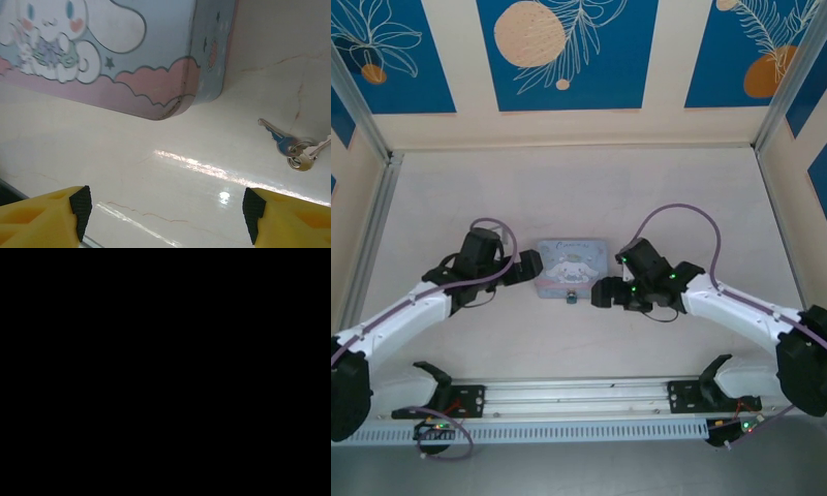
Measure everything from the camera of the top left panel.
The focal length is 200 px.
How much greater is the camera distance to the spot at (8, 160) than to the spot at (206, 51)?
0.227 metres
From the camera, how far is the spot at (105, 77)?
0.100 metres
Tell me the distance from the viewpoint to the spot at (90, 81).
0.105 metres
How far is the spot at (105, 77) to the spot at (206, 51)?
0.051 metres
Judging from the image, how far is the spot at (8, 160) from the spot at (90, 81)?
0.317 metres
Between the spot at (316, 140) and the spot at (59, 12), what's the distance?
0.164 metres
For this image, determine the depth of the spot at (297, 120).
0.124 metres
